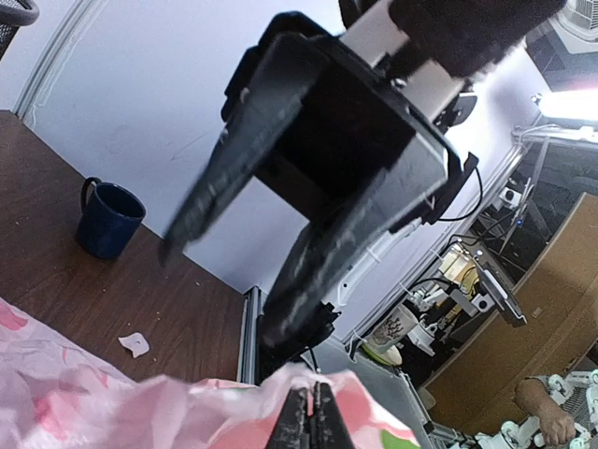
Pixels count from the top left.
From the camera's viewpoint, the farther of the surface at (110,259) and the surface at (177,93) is the surface at (177,93).
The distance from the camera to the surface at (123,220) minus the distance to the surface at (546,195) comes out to -259.3 centimeters.
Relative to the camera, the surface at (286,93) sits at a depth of 8.3 centimeters.
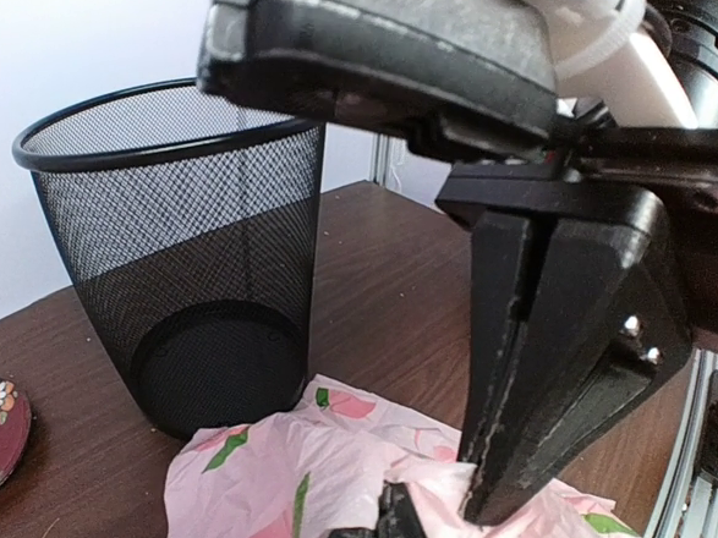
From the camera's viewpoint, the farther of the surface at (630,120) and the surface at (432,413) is the surface at (432,413).
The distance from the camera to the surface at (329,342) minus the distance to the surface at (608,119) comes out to 36.8 centimeters.
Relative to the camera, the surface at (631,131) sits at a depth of 7.5 centimeters.
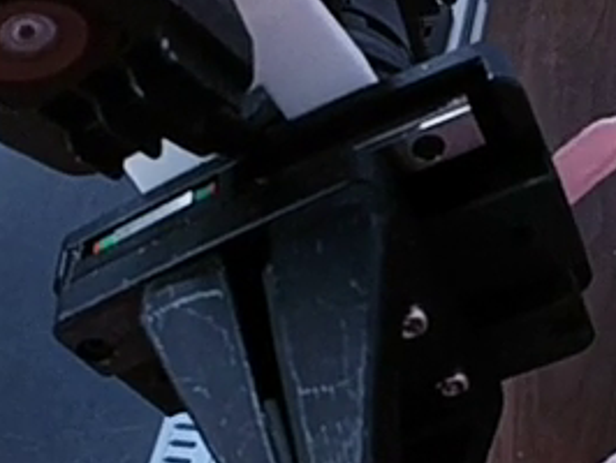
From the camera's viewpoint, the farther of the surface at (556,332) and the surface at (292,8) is the surface at (556,332).
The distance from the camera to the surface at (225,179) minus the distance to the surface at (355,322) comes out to 3.0 centimeters.
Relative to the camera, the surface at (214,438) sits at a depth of 11.8 centimeters.
